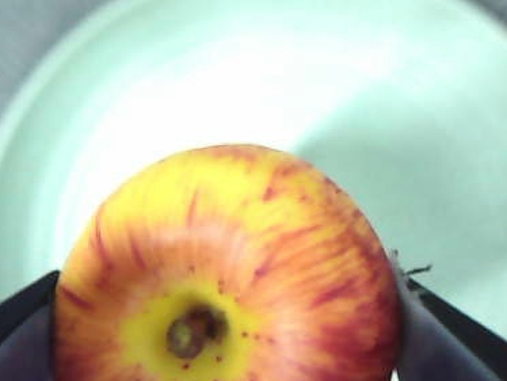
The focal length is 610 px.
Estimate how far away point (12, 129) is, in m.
0.206
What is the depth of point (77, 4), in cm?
23.0
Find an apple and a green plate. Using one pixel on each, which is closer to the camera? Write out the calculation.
Apple: pixel (228, 301), depth ≈ 10.6 cm
Green plate: pixel (340, 60), depth ≈ 20.5 cm
Compare the depths: 10.6 < 20.5
Closer to the camera: apple
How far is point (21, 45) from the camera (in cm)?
23.2
